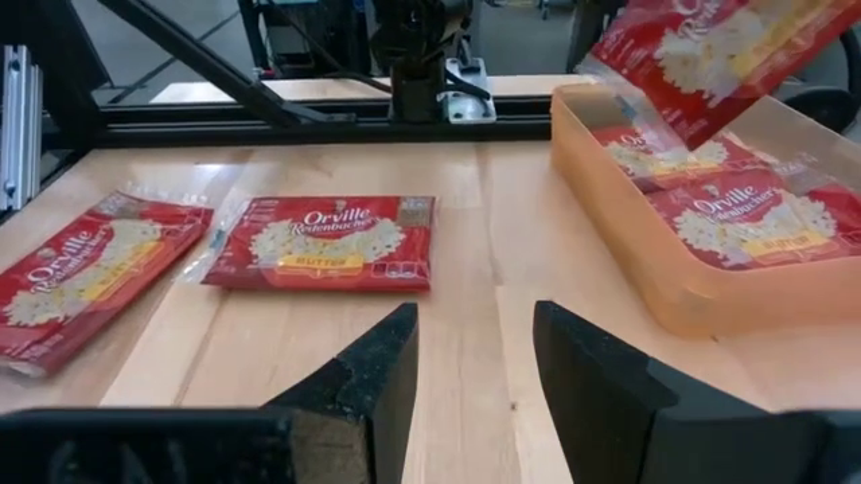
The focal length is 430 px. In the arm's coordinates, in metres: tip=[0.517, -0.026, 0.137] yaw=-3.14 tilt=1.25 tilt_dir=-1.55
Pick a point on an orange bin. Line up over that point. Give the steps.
Orange bin: pixel (706, 301)
Spot straight below the gripper: below the image
Offset right in the image ≈ 0.136 m
Offset up in the image ≈ 0.092 m
Image right, in the arm's axes = (cos(yaw), sin(yaw)) = (cos(-3.14), sin(-3.14)) = (-1.000, -0.002)
Image up, in the arm's axes = (-sin(yaw), cos(yaw)) = (0.002, -1.000)
Move = offset right × image right + offset up × image up = 0.136 × (-1.000, -0.002) + 0.092 × (0.002, -1.000) = (-0.136, -0.092) m
Target = tip + move = (0.517, -0.026) + (-0.136, -0.092) = (0.381, -0.118) m
Length of the move = √((-0.136)² + (-0.092)²) = 0.164 m
Lined up before the move (within 0.02 m)? 0.164 ≥ 0.02, so no
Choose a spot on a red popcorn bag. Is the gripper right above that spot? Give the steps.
Red popcorn bag: pixel (692, 55)
Spot straight below the gripper: below the image
Offset right in the image ≈ 0.159 m
Offset up in the image ≈ 0.227 m
Image right, in the arm's axes = (cos(yaw), sin(yaw)) = (cos(-3.14), sin(-3.14)) = (-1.000, -0.002)
Image up, in the arm's axes = (-sin(yaw), cos(yaw)) = (0.002, -1.000)
Move = offset right × image right + offset up × image up = 0.159 × (-1.000, -0.002) + 0.227 × (0.002, -1.000) = (-0.159, -0.227) m
Target = tip + move = (0.517, -0.026) + (-0.159, -0.227) = (0.358, -0.253) m
Length of the move = √((-0.159)² + (-0.227)²) = 0.277 m
Lined up (within 0.02 m)? 0.277 ≥ 0.02, so no
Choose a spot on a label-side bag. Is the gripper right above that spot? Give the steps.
Label-side bag: pixel (300, 242)
Spot straight below the gripper: below the image
Offset right in the image ≈ -0.115 m
Offset up in the image ≈ 0.179 m
Image right, in the arm's axes = (cos(yaw), sin(yaw)) = (cos(-3.14), sin(-3.14)) = (-1.000, -0.002)
Image up, in the arm's axes = (-sin(yaw), cos(yaw)) = (0.002, -1.000)
Move = offset right × image right + offset up × image up = -0.115 × (-1.000, -0.002) + 0.179 × (0.002, -1.000) = (0.115, -0.179) m
Target = tip + move = (0.517, -0.026) + (0.115, -0.179) = (0.632, -0.205) m
Length of the move = √(0.115² + (-0.179)²) = 0.213 m
Lined up (within 0.02 m)? 0.213 ≥ 0.02, so no
